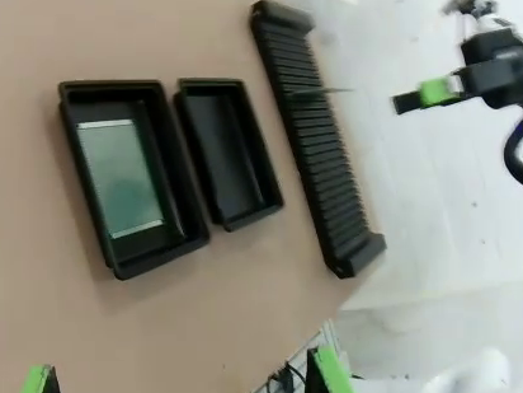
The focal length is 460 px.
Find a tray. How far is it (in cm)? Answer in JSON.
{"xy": [118, 124], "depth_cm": 47.6}
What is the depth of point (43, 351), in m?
0.36
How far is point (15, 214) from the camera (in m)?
0.37
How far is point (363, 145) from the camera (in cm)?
188.4
